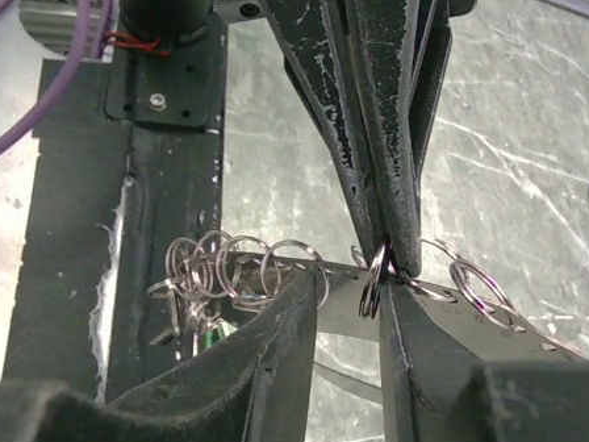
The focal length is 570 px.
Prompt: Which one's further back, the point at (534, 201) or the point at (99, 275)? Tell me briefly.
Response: That's the point at (534, 201).

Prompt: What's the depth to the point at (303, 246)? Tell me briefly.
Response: 41.4 centimeters from the camera.

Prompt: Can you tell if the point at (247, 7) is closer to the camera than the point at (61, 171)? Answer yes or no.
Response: yes

